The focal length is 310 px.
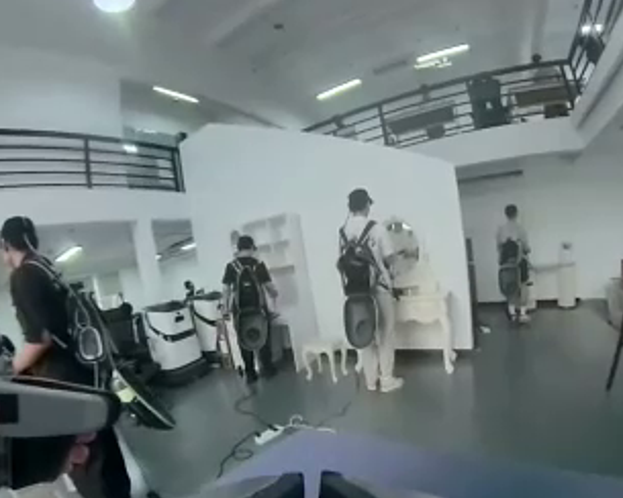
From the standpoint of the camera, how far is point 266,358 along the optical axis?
369.8 cm

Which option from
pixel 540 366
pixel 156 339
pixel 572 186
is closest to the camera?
pixel 540 366

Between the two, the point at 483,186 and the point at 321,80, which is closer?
the point at 483,186

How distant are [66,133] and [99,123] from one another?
619 mm

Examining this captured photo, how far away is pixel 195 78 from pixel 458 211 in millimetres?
5464

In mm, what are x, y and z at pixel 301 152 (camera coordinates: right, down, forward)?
(-125, -1200, 3840)

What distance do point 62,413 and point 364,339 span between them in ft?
8.384

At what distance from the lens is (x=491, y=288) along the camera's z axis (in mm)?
4888

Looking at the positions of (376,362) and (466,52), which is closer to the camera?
(376,362)

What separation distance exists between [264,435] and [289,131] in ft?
11.276

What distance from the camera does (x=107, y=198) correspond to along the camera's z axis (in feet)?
12.683

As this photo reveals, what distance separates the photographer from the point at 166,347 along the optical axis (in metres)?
3.490

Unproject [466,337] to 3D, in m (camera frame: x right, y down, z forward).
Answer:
(1.687, 0.906, 3.012)

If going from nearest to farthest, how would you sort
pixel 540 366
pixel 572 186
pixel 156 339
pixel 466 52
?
1. pixel 540 366
2. pixel 156 339
3. pixel 572 186
4. pixel 466 52

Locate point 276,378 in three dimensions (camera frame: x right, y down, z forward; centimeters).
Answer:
(-40.5, 146.5, 327.8)

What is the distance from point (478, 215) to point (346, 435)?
5094 mm

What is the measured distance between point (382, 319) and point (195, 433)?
1945mm

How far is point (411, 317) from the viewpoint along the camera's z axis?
2869 millimetres

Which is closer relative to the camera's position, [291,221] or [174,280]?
[291,221]

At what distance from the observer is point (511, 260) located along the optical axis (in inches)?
165.07

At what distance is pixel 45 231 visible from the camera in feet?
10.947

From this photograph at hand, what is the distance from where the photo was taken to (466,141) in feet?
13.620

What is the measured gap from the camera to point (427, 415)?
201.4 centimetres
